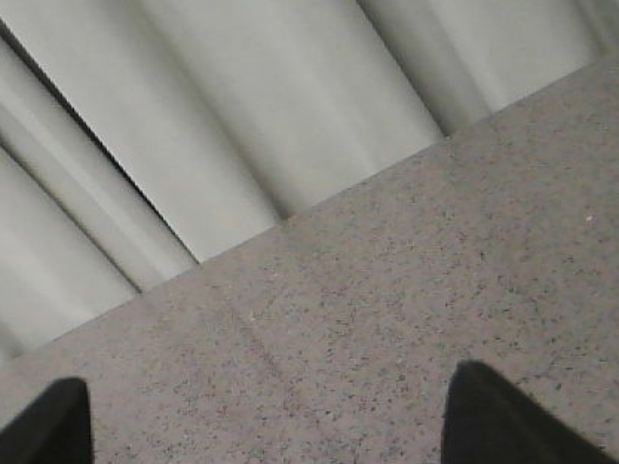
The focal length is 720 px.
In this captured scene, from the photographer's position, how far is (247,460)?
1.442 ft

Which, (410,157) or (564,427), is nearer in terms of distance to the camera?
(564,427)

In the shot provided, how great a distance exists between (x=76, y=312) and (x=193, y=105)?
267 millimetres

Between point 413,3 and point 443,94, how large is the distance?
0.08m

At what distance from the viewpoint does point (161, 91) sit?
0.63m

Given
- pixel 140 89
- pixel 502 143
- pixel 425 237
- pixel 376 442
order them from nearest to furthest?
pixel 376 442
pixel 425 237
pixel 502 143
pixel 140 89

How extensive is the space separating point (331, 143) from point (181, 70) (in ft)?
0.50

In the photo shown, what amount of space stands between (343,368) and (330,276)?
0.371ft

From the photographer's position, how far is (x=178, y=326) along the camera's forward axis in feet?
2.08

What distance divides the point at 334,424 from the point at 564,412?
0.13m

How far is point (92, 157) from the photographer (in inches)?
26.14

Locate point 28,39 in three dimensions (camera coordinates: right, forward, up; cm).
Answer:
(-23.9, 60.8, 16.4)

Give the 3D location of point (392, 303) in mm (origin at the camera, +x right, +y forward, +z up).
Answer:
(55, 489, -48)

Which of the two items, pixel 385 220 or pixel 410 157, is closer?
pixel 385 220

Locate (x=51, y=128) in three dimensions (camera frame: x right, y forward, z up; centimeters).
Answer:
(-23.3, 64.6, 9.4)

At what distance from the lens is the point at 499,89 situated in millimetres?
622

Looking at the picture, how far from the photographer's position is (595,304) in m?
0.39

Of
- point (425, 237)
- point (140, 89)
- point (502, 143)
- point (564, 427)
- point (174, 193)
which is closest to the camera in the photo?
point (564, 427)

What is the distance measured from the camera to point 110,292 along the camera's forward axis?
742 mm

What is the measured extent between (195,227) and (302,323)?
0.690 ft

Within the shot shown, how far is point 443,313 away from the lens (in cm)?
45.2

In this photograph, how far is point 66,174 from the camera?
0.68 m

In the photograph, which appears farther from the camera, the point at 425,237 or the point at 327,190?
the point at 327,190
